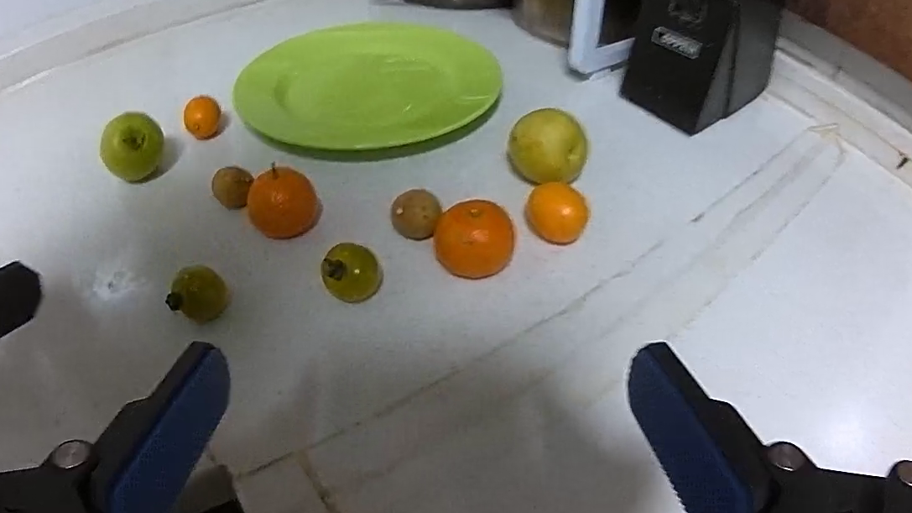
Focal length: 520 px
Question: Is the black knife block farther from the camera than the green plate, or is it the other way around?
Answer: the green plate

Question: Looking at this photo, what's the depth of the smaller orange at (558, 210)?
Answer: 27.9 centimeters

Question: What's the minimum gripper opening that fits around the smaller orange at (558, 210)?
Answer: 3.6 centimeters

